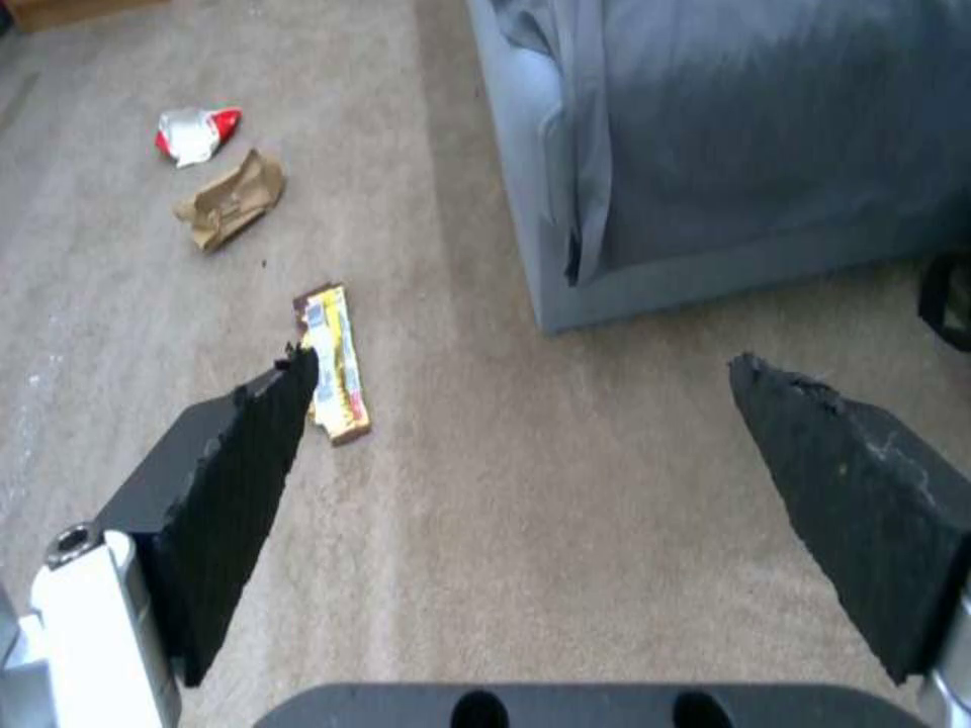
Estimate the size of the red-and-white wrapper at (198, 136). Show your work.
True span: about 14.0 cm
Edges: (156, 138), (229, 136)
Apparent span = sqrt((229 - 156)^2 + (138 - 136)^2) = 73 px
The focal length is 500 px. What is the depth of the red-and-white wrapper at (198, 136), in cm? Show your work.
Depth = focal length * true span / apparent span = 500 * 14.0 / 73 = 95.9 cm
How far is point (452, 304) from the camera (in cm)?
72.6
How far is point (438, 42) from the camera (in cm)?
110.2
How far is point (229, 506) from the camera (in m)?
0.083
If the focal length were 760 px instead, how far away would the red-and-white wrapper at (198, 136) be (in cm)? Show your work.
Depth = focal length * true span / apparent span = 760 * 14.0 / 73 = 145.8 cm
